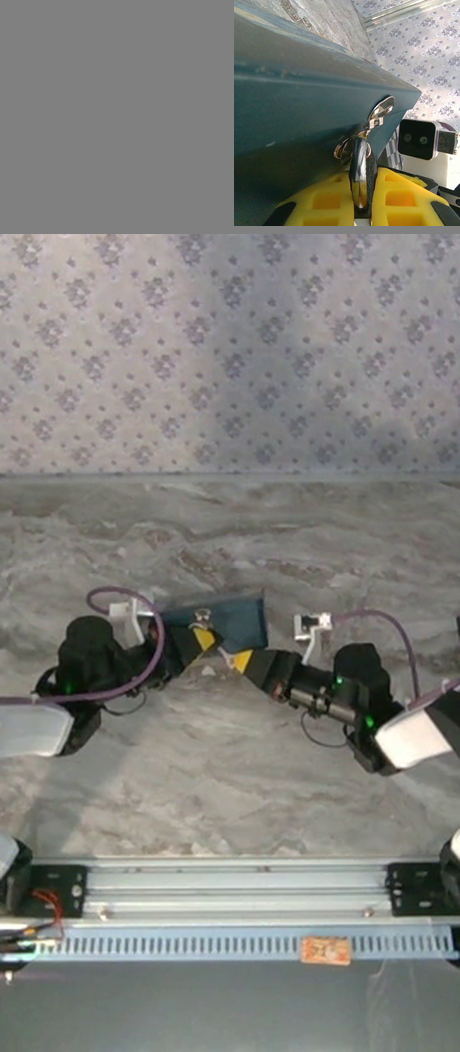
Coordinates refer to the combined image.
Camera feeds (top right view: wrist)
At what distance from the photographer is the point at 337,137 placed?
3.15 inches

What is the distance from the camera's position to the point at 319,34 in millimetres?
356

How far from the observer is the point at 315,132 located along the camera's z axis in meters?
0.066

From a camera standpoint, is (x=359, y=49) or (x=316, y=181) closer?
(x=316, y=181)

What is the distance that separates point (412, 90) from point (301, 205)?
0.317 feet

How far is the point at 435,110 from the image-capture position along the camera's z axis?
0.672 meters

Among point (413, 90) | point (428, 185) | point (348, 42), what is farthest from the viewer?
point (348, 42)

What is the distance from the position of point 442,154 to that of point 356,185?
6.53 inches

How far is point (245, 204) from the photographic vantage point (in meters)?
0.064

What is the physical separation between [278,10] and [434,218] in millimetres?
295

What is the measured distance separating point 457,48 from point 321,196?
2.478ft

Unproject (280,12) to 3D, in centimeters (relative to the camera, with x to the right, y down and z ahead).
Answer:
(-9.2, -14.1, 26.3)

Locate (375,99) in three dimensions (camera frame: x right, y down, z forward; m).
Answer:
(0.013, -0.006, 0.084)

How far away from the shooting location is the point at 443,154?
0.641 ft

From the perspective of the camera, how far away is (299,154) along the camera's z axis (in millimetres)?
67

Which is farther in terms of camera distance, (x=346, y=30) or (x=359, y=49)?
(x=359, y=49)

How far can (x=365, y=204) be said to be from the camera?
66 millimetres
